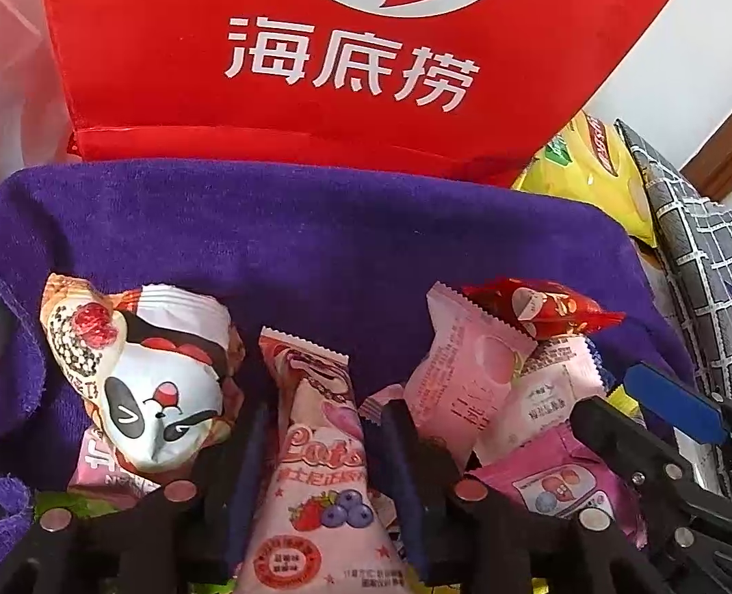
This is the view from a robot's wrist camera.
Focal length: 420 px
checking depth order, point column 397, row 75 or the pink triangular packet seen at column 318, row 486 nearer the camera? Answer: pink triangular packet seen at column 318, row 486
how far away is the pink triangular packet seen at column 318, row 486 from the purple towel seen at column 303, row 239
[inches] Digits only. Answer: 4.8
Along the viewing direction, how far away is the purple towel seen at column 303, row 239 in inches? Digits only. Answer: 7.5
